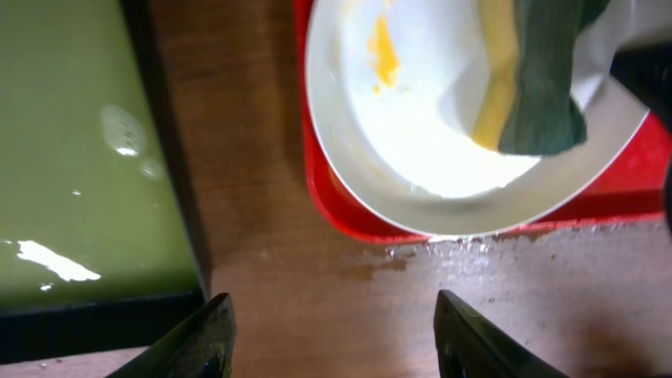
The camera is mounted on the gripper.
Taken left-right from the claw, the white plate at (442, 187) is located 0.065m to the right.
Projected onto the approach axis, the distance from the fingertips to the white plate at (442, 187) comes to 0.120m.
